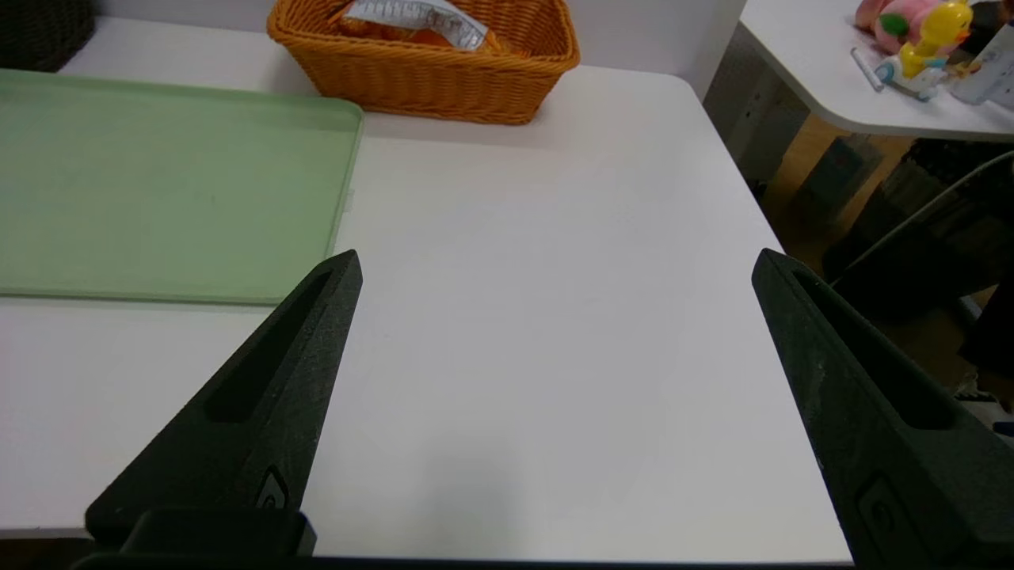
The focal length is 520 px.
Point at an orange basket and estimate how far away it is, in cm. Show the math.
Position in the image: (402, 77)
Edges: (298, 62), (577, 62)
Span in the image = 577 - 298 = 279 px
Real span ~ 26.3 cm
Depth = focal length * real span / span in the image = 520 * 26.3 / 279 = 49.0 cm
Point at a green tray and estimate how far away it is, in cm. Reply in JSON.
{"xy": [174, 184], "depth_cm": 42.4}
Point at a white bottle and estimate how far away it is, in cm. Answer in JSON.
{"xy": [973, 89], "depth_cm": 76.3}
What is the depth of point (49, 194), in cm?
40.0
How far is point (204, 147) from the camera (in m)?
0.461
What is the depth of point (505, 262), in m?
0.422
